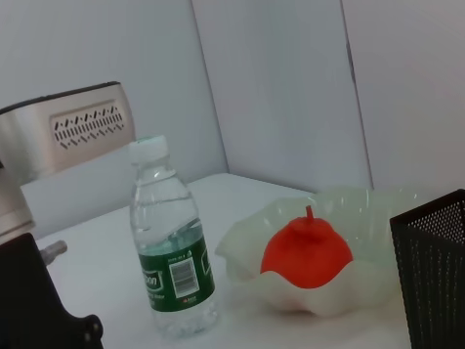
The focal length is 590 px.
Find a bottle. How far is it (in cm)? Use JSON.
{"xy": [172, 250], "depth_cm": 51.5}
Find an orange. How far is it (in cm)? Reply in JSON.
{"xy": [306, 252], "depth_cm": 53.3}
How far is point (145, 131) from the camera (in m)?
1.01
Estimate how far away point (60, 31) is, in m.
0.92
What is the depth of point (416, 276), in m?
0.41
